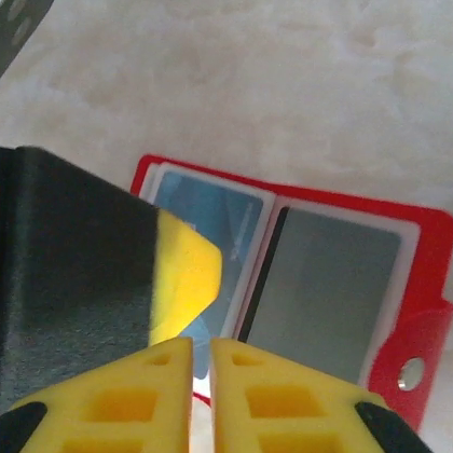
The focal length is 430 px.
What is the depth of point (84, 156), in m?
0.260
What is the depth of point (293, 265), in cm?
17.7
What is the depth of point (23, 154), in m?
0.093
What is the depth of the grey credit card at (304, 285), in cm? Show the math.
Actual size ≈ 5.2 cm
Edge pixels: (260, 272), (380, 309)
Size in the image = sqrt((380 - 260)^2 + (309 - 272)^2) = 126 px
Depth = focal length * actual size / size in the image = 430 * 5.2 / 126 = 17.7 cm
